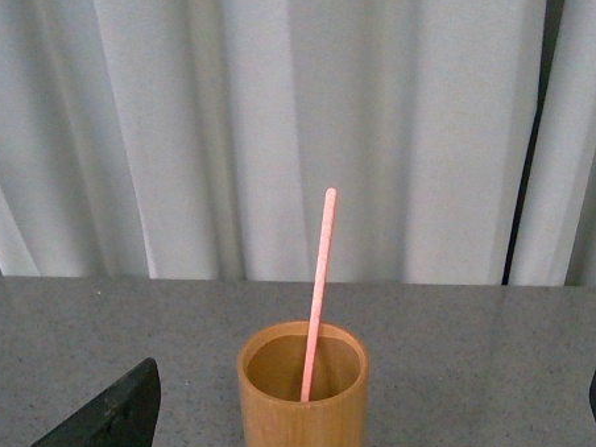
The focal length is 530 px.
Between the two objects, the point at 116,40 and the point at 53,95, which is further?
the point at 53,95

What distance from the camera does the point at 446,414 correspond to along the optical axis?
44.4 centimetres

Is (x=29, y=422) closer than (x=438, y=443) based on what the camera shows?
No

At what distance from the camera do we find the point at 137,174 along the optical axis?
59.3 cm

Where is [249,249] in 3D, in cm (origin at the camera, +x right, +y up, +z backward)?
(-5.9, -3.3, -65.7)

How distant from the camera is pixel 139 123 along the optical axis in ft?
1.849

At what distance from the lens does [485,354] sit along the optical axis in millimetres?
515

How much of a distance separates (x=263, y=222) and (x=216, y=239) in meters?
0.081

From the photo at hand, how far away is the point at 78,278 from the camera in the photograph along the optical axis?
681 millimetres

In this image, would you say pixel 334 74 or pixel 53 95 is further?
pixel 53 95

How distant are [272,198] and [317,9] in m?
0.204

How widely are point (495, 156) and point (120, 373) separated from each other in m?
0.440

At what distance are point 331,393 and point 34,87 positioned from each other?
465mm

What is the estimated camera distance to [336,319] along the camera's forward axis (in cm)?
57.9

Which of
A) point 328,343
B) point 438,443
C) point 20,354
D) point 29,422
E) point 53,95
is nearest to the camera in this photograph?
point 328,343

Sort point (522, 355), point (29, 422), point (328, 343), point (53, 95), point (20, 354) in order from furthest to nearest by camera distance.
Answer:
point (53, 95) > point (20, 354) > point (522, 355) > point (29, 422) > point (328, 343)

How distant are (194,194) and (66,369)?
0.232 metres

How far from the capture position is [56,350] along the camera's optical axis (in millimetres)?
552

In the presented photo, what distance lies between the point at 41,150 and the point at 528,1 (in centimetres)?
53.2

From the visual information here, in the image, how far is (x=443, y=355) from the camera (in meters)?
0.516

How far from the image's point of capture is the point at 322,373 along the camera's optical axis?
1.193 feet

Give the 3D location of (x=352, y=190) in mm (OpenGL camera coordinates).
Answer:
(63, 37, -605)

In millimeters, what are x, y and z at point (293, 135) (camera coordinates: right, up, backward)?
(-4, 91, -555)
